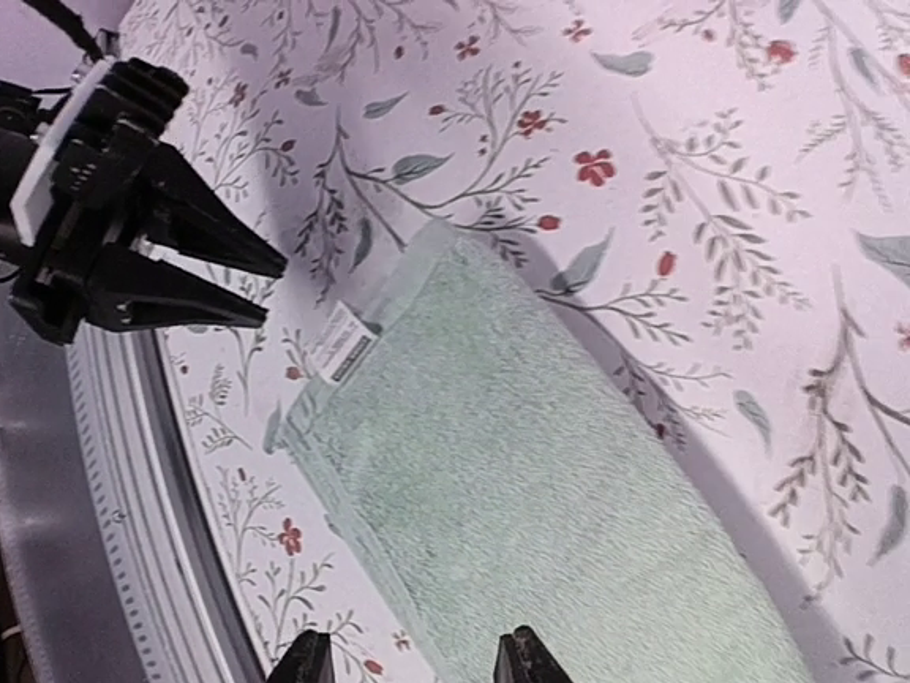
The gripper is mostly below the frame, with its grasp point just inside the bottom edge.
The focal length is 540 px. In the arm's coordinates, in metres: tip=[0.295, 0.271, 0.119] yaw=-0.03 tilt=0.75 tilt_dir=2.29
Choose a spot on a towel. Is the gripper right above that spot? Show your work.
Towel: at (533, 489)
Spot straight below the gripper: (567, 541)
Error right in the image ≈ -0.013 m
Error up in the image ≈ 0.019 m
Image right, in the arm's axes = (cos(yaw), sin(yaw)) = (cos(-0.03), sin(-0.03)) = (1.000, -0.030)
Image up, in the arm's axes = (-sin(yaw), cos(yaw)) = (0.030, 1.000)
Move = error right · image right + error up · image up = -0.013 · (1.000, -0.030) + 0.019 · (0.030, 1.000) = (-0.012, 0.019) m
New position = tip + move = (0.295, 0.271) + (-0.012, 0.019) = (0.283, 0.290) m
Distance to move = √((-0.012)² + 0.019²) = 0.022 m
Lined up (within 0.02 m)? 0.022 ≥ 0.02, so no
